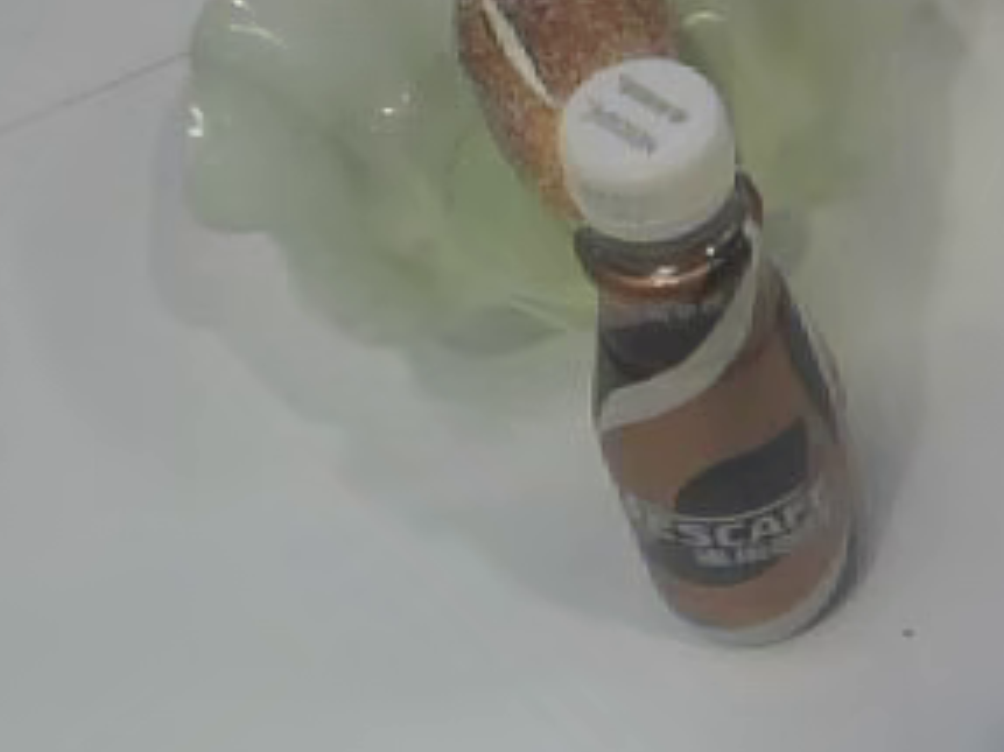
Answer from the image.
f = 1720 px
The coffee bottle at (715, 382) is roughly 4.6 centimeters across.
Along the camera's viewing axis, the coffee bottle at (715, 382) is 35.3 centimeters out.
